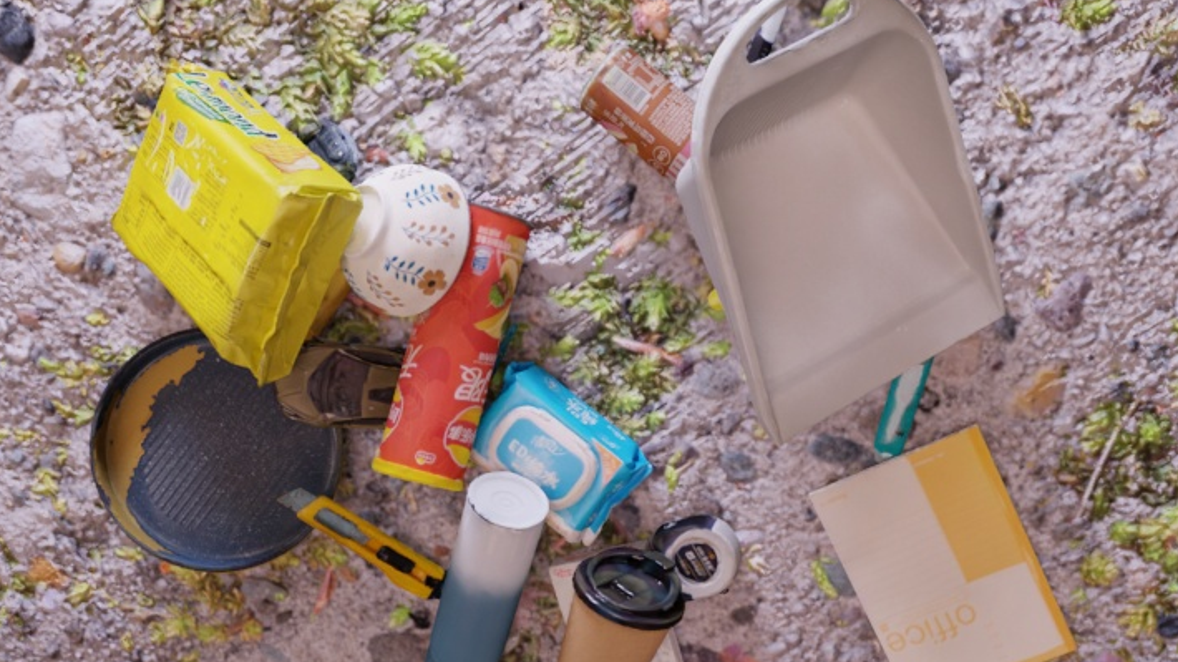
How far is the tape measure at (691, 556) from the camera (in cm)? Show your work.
Edge pixels: (648, 549), (740, 549)
Actual size across the line of sight ≈ 7.6 cm
Size in the image = 740 - 648 = 92 px
Focal length ≈ 1520 px
Depth = focal length · actual size / size in the image = 1520 · 7.6 / 92 = 125.6 cm
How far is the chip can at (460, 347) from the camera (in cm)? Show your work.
Edge pixels: (491, 209), (417, 483)
Actual size across the line of sight ≈ 21.8 cm
Size in the image = √((491 - 417)² + (483 - 209)²) = 284 px
Depth = focal length · actual size / size in the image = 1520 · 21.8 / 284 = 116.7 cm
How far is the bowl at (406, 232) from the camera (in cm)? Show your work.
Edge pixels: (405, 164), (405, 318)
Actual size across the line of sight ≈ 11.5 cm
Size in the image = 318 - 164 = 154 px
Depth = focal length · actual size / size in the image = 1520 · 11.5 / 154 = 113.5 cm
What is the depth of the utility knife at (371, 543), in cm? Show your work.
Edge pixels: (284, 494), (440, 588)
Actual size across the line of sight ≈ 15.0 cm
Size in the image = √((440 - 284)² + (588 - 494)²) = 182 px
Depth = focal length · actual size / size in the image = 1520 · 15.0 / 182 = 125.3 cm
